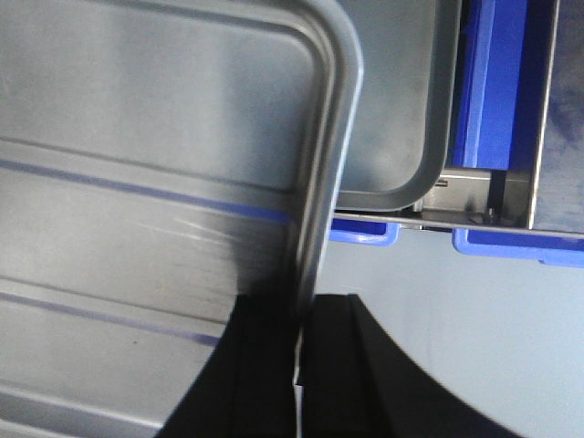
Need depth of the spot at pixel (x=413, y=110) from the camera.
Around 28.6 centimeters

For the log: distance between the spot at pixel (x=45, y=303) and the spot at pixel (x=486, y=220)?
Around 25.6 centimeters

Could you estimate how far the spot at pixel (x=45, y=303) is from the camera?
Around 14.9 centimeters

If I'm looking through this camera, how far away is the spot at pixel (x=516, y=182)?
Around 28.2 centimeters

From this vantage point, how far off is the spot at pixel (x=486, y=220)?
Around 29.6 centimeters

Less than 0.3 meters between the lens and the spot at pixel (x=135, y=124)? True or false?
True

